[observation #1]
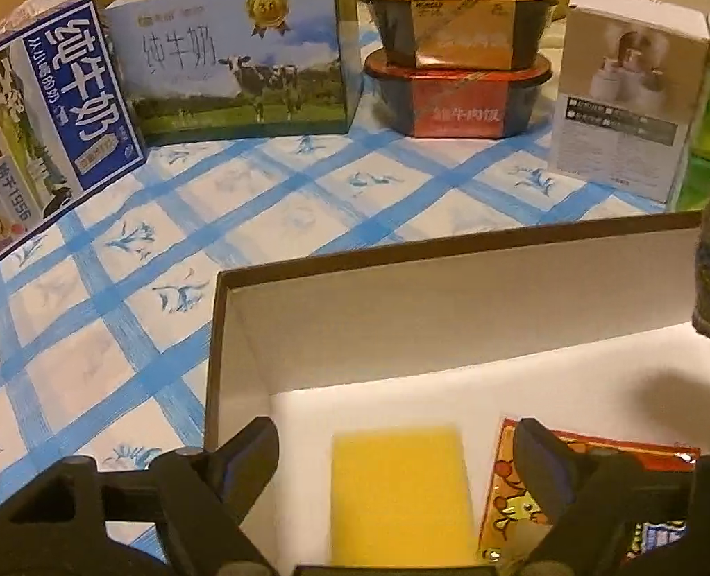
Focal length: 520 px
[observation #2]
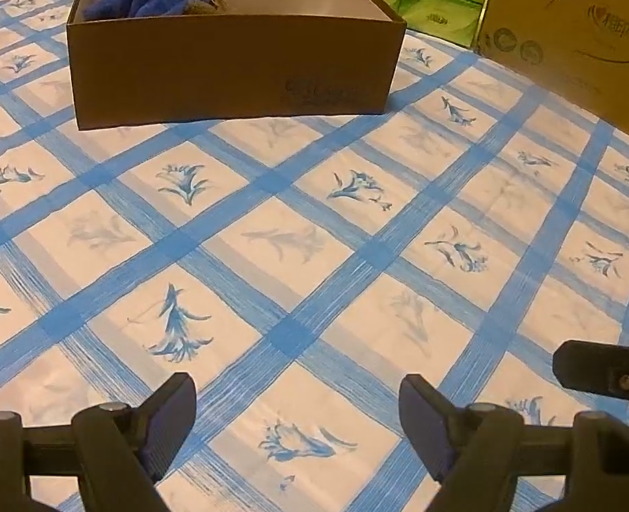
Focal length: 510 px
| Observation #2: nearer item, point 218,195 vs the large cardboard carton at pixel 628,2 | Point 218,195. |
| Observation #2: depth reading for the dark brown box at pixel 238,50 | 46.2 cm. |
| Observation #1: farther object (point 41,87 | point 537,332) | Point 41,87. |
